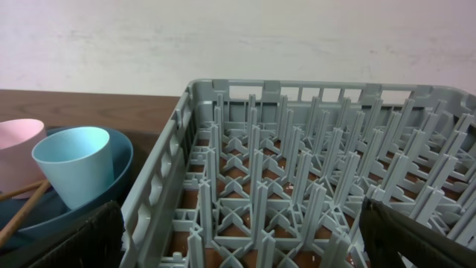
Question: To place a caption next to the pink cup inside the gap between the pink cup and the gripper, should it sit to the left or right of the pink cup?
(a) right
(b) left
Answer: a

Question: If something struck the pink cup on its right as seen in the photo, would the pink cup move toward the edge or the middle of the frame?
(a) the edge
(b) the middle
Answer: a

